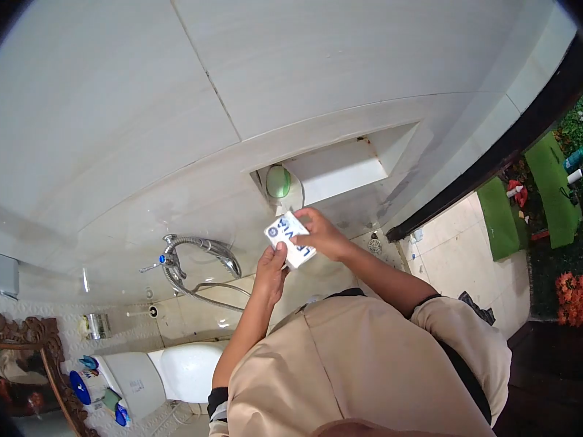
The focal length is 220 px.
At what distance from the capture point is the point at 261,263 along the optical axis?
0.42m

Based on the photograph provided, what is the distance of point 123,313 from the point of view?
43.91 inches

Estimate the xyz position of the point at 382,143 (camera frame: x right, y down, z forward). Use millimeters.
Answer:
(241, -203, 539)

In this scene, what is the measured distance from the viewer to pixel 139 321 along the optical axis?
1277 mm

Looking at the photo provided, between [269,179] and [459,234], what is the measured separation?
1.46 meters

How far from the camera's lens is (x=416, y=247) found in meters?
1.28

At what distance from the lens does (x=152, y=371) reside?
2.894 feet

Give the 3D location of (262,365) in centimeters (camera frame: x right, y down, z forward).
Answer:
(-4.1, 20.2, 25.7)

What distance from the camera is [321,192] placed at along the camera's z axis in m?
0.54

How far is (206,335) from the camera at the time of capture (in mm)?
1396

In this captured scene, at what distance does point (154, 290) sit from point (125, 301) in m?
0.32

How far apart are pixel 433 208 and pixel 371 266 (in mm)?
619

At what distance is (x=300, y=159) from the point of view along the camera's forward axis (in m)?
0.57

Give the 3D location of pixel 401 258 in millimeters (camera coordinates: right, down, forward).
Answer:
(724, 258, 1334)

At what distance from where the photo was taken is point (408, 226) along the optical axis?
42.66 inches

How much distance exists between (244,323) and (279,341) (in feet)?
0.35

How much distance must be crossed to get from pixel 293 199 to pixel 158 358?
1198 millimetres

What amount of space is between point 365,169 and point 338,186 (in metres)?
0.09
